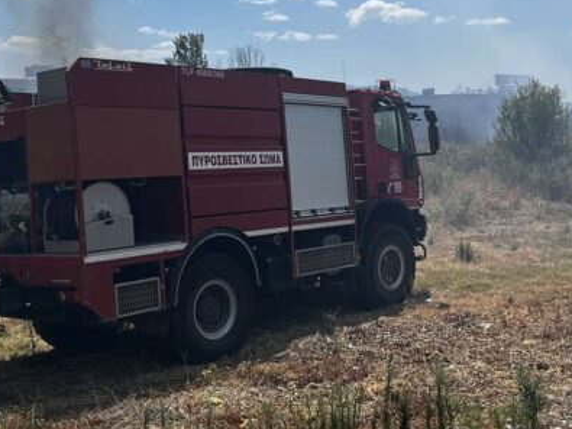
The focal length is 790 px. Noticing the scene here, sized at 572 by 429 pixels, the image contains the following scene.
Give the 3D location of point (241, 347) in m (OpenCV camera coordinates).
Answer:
(-0.45, 1.36, 8.38)

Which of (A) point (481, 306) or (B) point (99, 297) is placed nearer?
(B) point (99, 297)

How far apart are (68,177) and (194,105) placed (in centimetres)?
159

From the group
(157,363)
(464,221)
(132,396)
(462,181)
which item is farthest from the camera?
(462,181)

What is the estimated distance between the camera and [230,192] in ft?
27.0

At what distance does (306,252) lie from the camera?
9210 mm

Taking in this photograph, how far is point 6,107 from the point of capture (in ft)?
26.2

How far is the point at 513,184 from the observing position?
27940 mm

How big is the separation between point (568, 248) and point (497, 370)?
32.9 feet

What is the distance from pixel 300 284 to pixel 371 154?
221cm

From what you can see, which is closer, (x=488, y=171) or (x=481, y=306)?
(x=481, y=306)

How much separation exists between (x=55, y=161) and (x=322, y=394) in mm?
3030

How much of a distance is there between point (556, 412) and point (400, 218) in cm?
522

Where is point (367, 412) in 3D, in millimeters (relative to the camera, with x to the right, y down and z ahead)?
(625, 1499, 6110)

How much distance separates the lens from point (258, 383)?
7104 mm

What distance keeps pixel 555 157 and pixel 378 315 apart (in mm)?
22577

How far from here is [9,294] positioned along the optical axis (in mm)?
7446

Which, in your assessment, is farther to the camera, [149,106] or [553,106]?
[553,106]

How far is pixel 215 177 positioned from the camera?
805 centimetres

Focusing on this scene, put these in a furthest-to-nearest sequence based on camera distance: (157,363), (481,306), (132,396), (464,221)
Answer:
(464,221) > (481,306) > (157,363) > (132,396)

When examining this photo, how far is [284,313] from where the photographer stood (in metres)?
10.4

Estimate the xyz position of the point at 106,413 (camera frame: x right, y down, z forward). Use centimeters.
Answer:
(-139, 154, 646)

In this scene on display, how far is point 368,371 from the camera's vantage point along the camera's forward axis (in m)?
7.19
